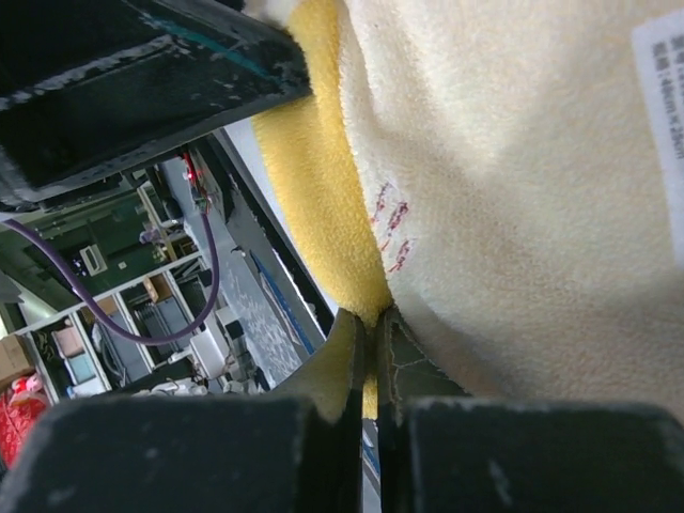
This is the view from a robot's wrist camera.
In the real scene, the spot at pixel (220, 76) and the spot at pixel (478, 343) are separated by 0.094 meters, point to point.
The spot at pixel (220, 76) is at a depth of 0.123 meters.
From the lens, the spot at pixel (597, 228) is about 0.071 meters away.
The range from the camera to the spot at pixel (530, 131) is 0.075 meters.
